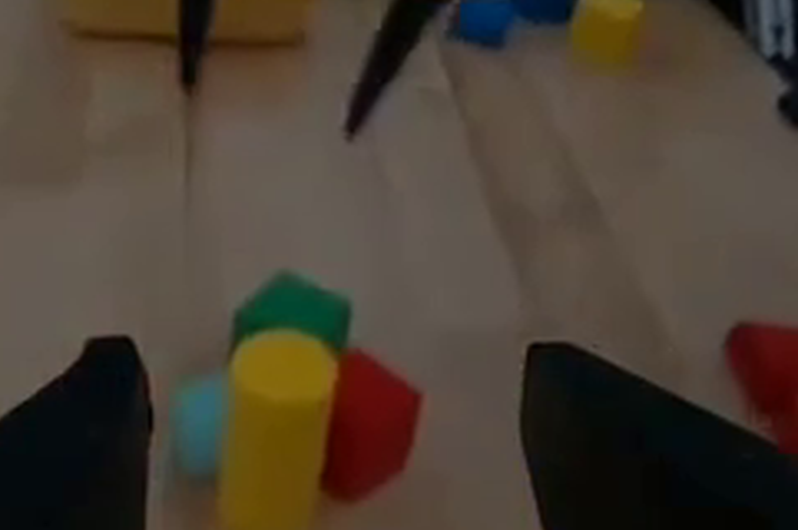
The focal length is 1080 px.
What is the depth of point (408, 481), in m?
0.338
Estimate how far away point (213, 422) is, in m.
0.329
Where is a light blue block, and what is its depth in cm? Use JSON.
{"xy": [200, 402], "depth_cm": 33.3}
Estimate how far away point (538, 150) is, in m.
0.511
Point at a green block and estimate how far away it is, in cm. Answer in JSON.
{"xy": [289, 306], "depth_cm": 34.6}
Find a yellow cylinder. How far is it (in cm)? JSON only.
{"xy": [283, 379], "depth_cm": 28.5}
